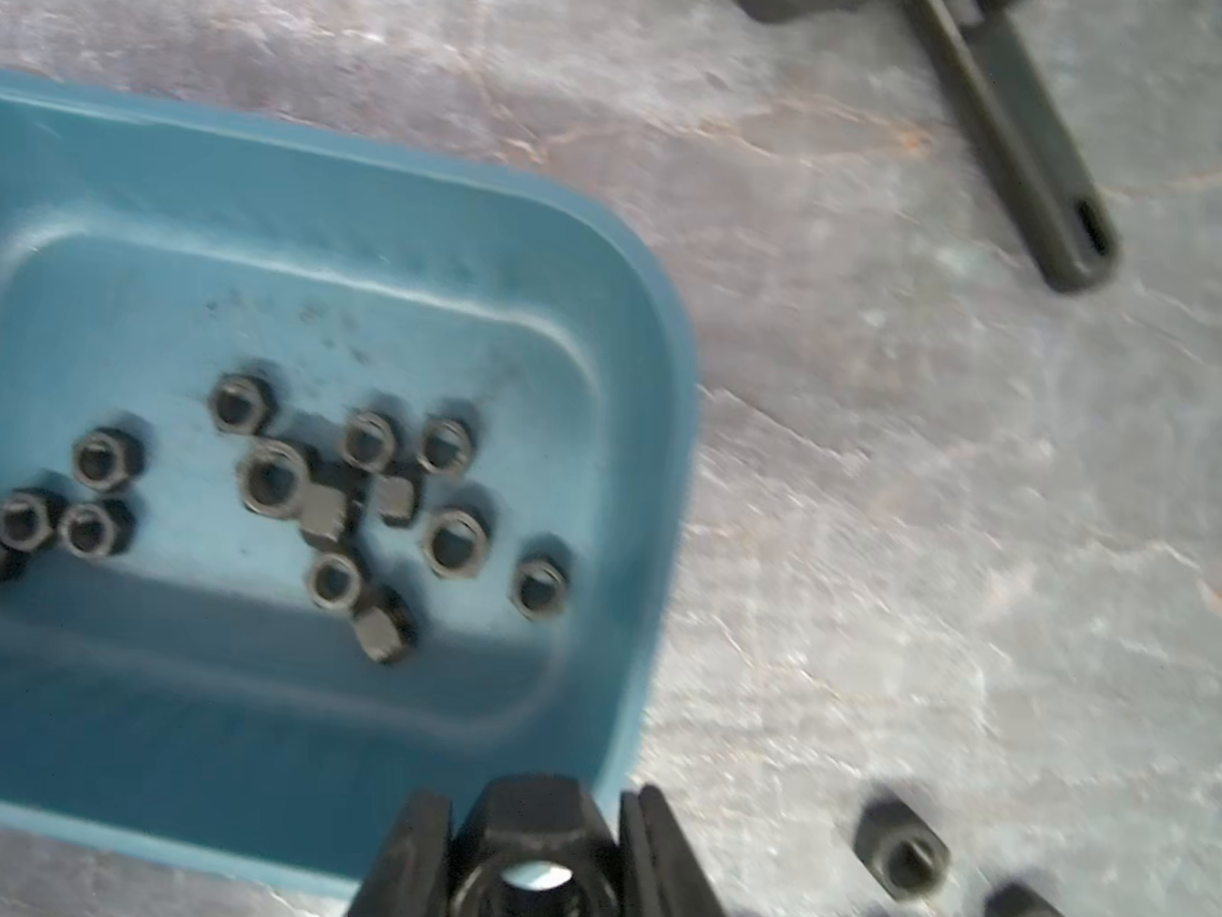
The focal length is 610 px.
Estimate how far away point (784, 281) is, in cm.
20.4
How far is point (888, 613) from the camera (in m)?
0.205
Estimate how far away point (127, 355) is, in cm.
20.5
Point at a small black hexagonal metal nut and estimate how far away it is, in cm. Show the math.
Location: (901, 850)
Edges: (871, 874), (927, 825)
Apparent size = √((927 - 871)² + (874 - 825)²) = 74 px
Physical size ≈ 2.3 cm
Distance = focal length · physical size / apparent size = 610 · 2.3 / 74 = 19.0 cm
